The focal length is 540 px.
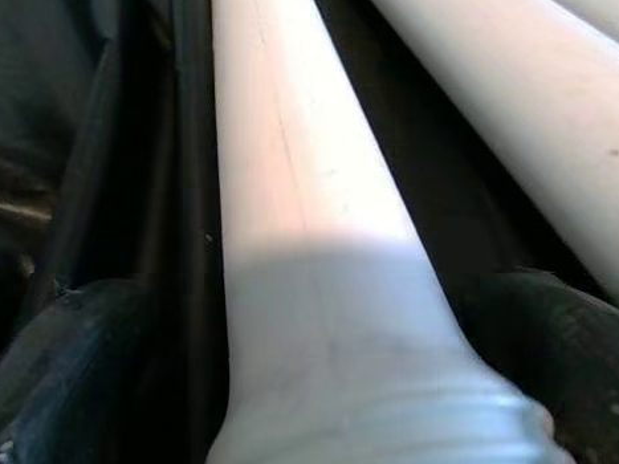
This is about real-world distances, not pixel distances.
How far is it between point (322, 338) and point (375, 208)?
29mm

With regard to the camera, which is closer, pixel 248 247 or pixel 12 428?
pixel 12 428

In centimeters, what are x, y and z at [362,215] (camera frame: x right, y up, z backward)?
(0.9, 0.3, -8.9)

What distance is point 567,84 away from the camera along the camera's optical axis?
10.5cm

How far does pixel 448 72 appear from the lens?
135 mm

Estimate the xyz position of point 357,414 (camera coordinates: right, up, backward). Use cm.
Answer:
(0.5, -2.1, -6.1)

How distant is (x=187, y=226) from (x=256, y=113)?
0.090 feet

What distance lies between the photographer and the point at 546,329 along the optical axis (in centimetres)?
7.3

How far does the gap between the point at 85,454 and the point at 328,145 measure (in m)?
0.066

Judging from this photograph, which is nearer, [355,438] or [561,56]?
[355,438]

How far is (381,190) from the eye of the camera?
9.7 centimetres

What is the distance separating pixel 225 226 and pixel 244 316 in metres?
0.023

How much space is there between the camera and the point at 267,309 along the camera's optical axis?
7.7 cm

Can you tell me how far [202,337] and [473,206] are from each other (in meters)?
0.069

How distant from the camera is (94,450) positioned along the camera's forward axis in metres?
0.066

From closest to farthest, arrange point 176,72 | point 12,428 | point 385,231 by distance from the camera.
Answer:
point 12,428, point 385,231, point 176,72

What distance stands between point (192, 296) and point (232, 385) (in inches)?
0.88

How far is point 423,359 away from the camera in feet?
0.221

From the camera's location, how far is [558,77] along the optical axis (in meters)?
0.107

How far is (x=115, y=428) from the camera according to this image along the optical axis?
0.072 m

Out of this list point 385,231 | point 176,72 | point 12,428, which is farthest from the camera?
point 176,72

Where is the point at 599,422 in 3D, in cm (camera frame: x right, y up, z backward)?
(3.4, -2.2, -6.5)

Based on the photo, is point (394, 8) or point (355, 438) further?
point (394, 8)
